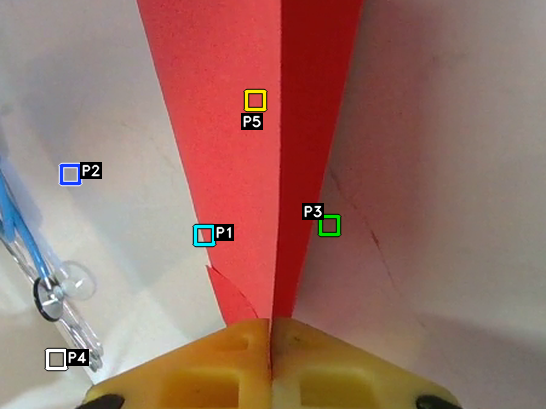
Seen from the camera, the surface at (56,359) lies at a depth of 70.4 cm.
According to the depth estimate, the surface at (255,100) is 10.3 cm from the camera.
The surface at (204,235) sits 16.1 cm from the camera.
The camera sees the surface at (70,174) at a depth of 25.2 cm.
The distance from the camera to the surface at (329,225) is 11.7 cm.
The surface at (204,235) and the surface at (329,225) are 5.8 cm apart.
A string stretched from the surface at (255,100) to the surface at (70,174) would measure 18.2 cm.
